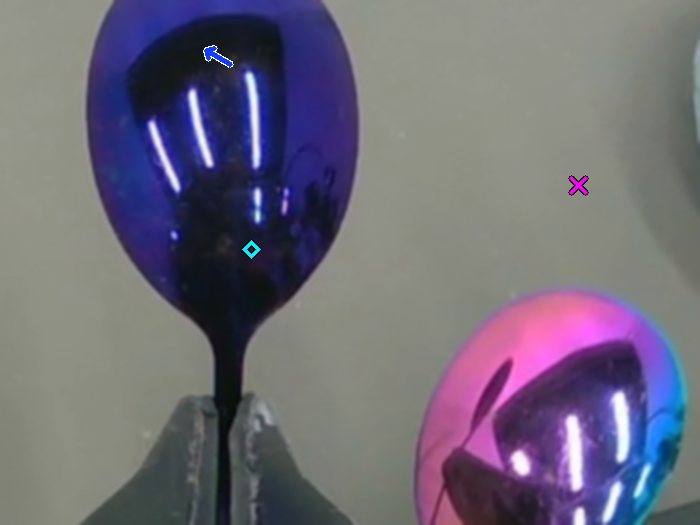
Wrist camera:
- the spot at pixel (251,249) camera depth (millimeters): 126
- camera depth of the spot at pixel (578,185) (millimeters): 393
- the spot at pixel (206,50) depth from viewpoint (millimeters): 124
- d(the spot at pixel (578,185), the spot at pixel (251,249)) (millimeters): 288
